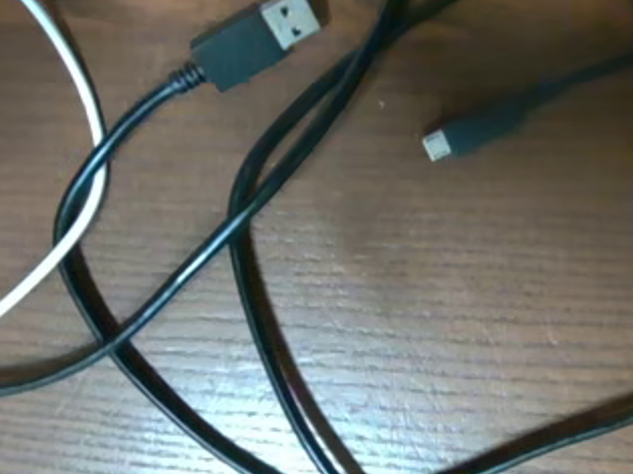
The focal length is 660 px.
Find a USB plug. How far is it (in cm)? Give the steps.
Position in the image: (244, 45)
Endpoints: (204, 69), (311, 5)
Apparent size = √((311 - 204)² + (69 - 5)²) = 125 px
Actual size ≈ 3.4 cm
Distance from the camera = focal length · actual size / apparent size = 660 · 3.4 / 125 = 18.0 cm
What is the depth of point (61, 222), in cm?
19.2
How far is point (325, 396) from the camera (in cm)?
19.4
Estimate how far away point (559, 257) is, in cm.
18.3
